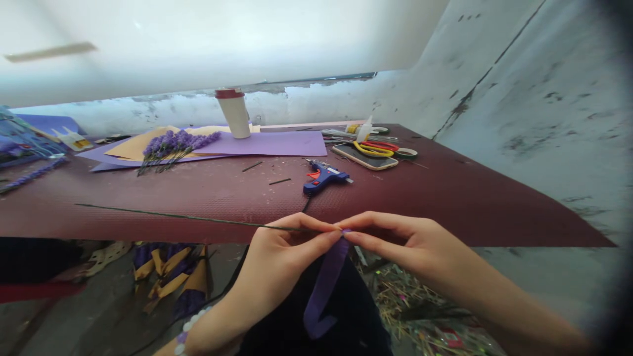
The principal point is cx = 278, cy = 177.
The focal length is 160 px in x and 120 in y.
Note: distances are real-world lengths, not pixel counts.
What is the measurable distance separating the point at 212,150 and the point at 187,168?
108mm

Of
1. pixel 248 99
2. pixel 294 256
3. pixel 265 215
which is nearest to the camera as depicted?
pixel 294 256

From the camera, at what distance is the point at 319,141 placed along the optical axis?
0.503 meters

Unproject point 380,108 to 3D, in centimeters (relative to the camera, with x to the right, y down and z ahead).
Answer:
(46.9, -42.0, 72.1)

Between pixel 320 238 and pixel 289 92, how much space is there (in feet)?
2.438

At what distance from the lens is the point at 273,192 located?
0.317 m

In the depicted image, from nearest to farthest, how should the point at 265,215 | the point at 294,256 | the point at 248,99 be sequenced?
1. the point at 294,256
2. the point at 265,215
3. the point at 248,99

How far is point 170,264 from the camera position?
0.907 meters

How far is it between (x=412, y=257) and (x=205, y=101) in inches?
33.90

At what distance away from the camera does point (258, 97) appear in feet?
2.192

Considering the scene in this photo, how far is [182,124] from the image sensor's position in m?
0.766

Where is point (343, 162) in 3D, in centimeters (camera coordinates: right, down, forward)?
(16.5, -5.0, 39.9)

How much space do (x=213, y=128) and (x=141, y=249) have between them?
1.133 metres

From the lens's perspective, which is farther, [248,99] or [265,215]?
[248,99]

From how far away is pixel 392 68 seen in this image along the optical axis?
23.21 inches

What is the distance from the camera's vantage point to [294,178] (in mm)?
352

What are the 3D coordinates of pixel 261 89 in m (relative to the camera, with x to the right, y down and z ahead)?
(-0.068, -0.475, 0.639)

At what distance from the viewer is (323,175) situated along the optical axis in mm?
324

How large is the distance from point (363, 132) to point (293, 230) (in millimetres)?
459

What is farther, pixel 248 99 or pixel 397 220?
pixel 248 99

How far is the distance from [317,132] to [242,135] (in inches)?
10.52

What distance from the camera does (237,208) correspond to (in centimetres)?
28.8
